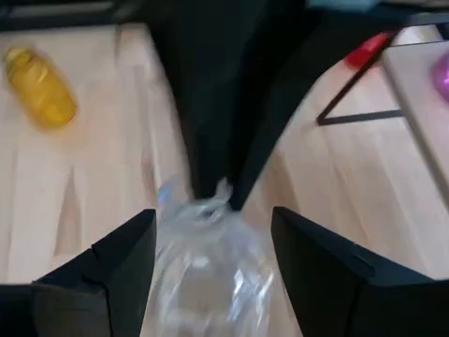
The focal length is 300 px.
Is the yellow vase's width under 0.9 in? no
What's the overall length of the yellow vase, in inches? 4.3
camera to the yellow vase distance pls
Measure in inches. 13.7
